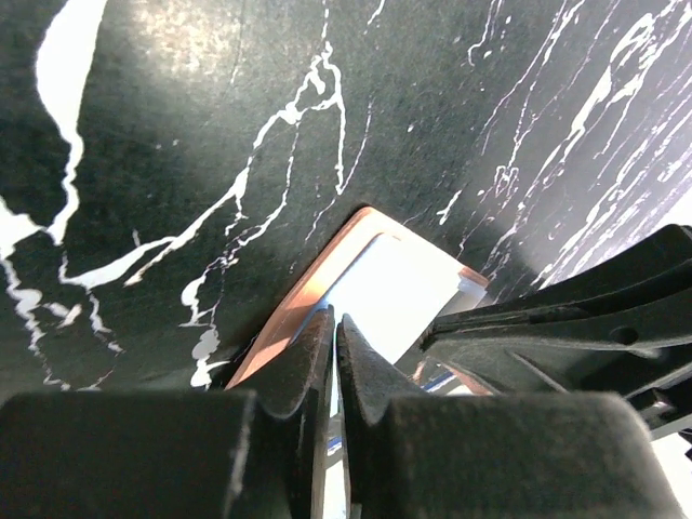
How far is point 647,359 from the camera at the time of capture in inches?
6.94

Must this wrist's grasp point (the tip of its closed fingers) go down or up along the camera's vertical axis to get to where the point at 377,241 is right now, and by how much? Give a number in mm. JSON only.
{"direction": "up", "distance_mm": 26}

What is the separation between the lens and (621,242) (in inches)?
19.86

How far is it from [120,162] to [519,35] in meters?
0.111

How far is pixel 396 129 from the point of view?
11.4 centimetres

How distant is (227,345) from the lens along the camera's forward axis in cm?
13.4

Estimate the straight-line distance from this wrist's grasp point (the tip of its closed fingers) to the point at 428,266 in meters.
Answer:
0.048

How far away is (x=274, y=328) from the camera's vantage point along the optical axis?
13.9 centimetres

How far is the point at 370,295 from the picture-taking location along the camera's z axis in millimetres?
157

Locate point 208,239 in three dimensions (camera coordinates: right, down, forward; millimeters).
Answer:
(-31, -5, 100)

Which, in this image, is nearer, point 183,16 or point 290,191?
point 183,16

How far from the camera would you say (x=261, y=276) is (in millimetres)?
121

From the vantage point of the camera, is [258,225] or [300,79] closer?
[300,79]

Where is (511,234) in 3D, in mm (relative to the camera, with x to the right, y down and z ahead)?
(95, -16, 232)

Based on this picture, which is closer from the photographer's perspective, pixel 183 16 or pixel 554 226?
pixel 183 16

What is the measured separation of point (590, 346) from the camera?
173 millimetres

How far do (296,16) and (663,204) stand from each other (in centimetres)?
59.6

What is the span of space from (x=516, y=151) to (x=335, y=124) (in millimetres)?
99

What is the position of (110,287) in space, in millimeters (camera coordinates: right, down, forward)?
(-49, 5, 91)

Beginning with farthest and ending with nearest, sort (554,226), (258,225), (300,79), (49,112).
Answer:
(554,226)
(258,225)
(300,79)
(49,112)

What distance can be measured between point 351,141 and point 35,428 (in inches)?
3.56

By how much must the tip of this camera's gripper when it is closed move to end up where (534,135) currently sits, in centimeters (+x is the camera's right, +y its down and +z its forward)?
(8.0, -7.0, 1.9)

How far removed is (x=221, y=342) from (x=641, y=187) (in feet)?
1.282

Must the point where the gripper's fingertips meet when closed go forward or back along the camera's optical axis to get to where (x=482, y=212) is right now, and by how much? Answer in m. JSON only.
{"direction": "forward", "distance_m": 0.038}

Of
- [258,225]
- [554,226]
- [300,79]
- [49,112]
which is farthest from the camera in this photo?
[554,226]

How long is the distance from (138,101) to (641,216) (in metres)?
0.549

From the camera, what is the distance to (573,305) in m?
0.189
